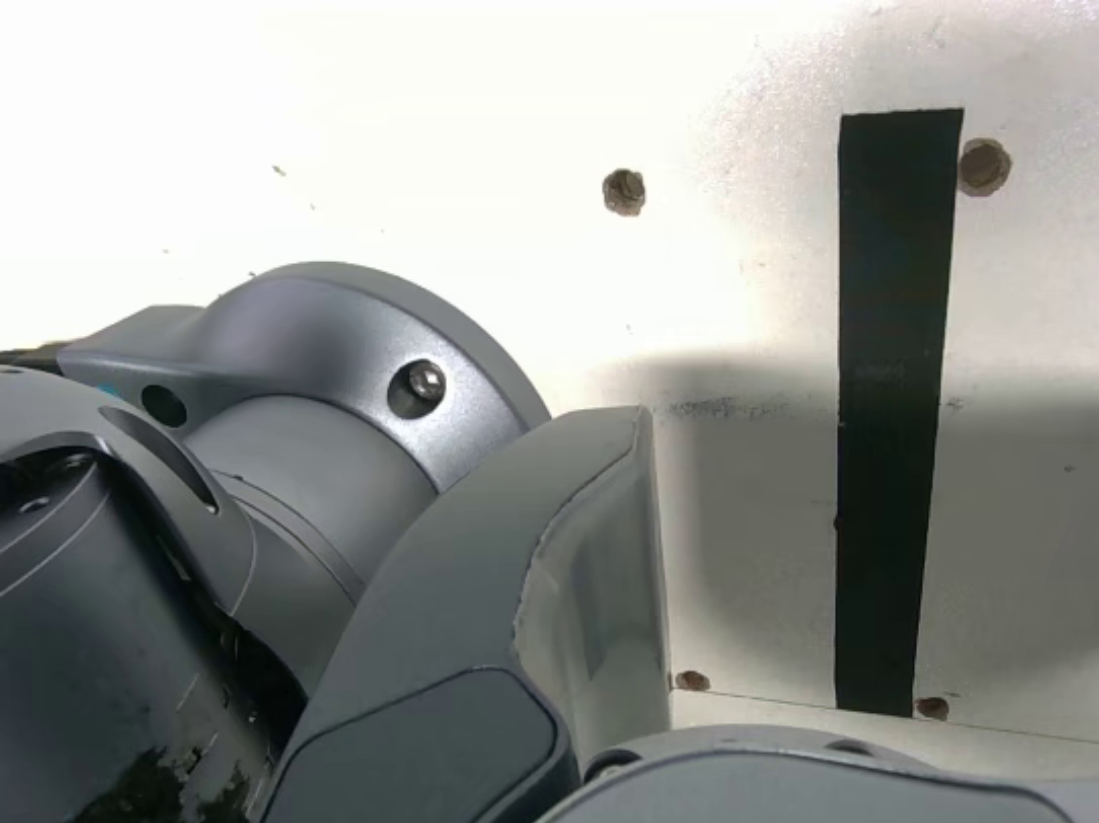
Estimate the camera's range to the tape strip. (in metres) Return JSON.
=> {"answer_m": 0.164}
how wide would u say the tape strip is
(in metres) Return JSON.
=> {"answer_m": 0.020}
